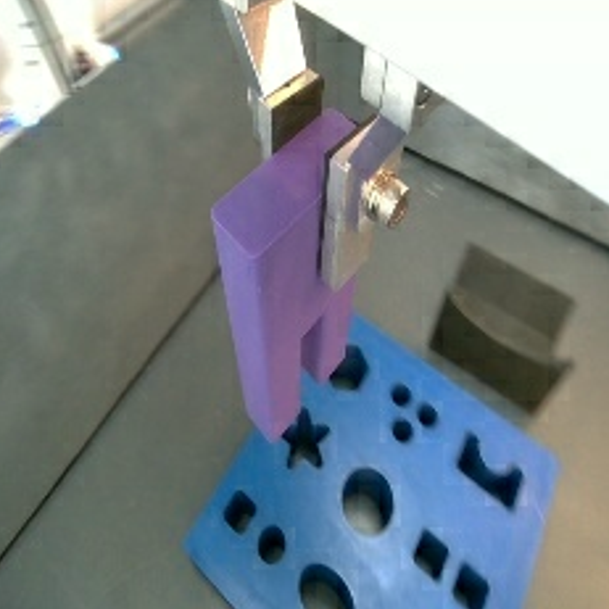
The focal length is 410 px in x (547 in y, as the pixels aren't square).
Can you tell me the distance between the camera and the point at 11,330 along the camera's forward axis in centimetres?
35.8

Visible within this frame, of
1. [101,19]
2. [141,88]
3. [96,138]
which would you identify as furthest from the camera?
[101,19]

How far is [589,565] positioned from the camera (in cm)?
36.2

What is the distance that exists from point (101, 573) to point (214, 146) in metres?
0.369

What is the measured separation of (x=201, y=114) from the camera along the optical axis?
0.496 meters

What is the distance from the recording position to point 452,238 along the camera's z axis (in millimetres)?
544

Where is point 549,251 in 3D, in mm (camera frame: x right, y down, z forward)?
(311, -50, 535)

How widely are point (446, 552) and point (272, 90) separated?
0.299m

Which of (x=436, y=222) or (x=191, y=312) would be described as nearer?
(x=191, y=312)

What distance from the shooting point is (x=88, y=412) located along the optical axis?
405 mm

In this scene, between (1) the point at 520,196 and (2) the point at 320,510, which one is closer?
(2) the point at 320,510

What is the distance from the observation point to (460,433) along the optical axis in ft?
1.197

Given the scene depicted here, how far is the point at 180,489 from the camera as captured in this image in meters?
0.389

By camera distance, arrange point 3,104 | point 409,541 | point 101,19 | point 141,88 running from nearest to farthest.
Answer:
point 409,541 < point 141,88 < point 3,104 < point 101,19

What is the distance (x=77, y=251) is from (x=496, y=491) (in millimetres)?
432

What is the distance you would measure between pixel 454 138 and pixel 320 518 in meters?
0.449

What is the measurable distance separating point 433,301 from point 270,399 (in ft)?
1.180

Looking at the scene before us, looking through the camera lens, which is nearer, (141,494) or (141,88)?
(141,494)

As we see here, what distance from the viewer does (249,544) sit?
0.319m

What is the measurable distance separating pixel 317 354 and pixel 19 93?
0.564 m

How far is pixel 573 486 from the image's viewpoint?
394mm

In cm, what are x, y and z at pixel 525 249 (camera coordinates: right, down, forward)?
(28.2, -5.3, 53.6)

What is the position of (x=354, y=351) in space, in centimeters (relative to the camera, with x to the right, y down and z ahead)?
(4.9, 3.6, 41.2)
